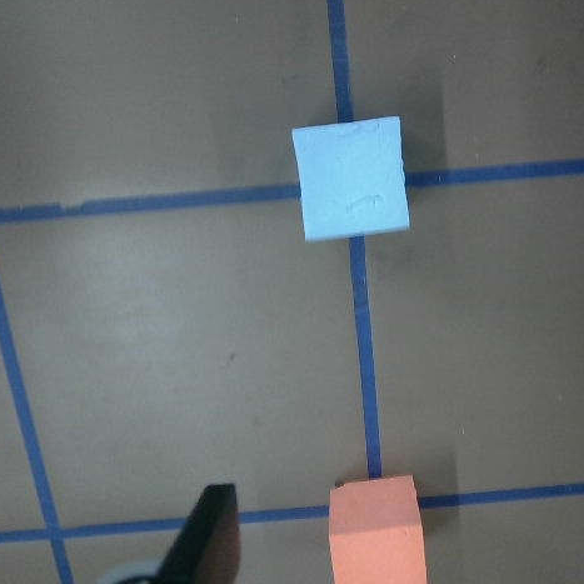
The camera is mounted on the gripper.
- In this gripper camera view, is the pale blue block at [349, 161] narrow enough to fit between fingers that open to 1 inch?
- No.
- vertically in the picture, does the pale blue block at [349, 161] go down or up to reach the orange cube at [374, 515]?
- Down.
